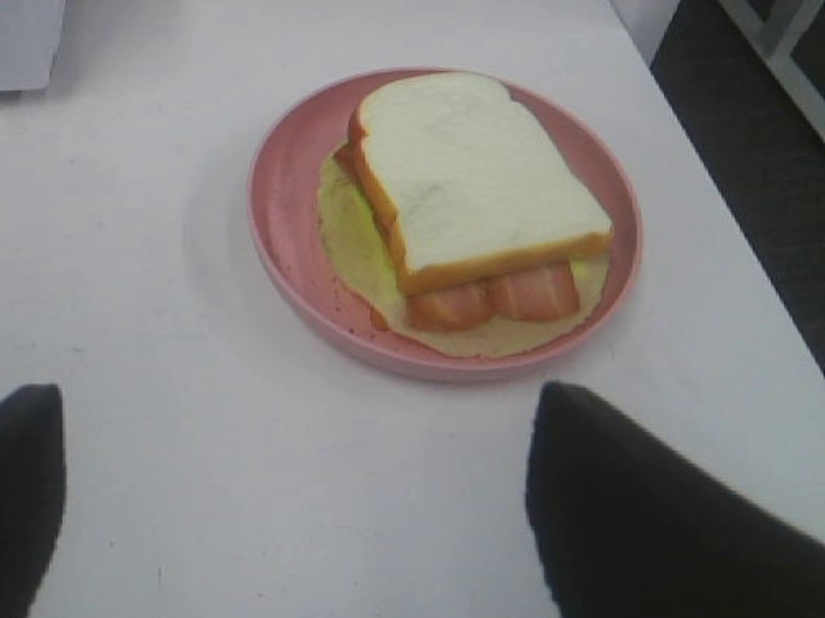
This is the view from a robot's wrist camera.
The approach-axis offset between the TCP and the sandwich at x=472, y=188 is 29.1 cm.
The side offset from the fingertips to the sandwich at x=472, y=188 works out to 9.3 cm right.
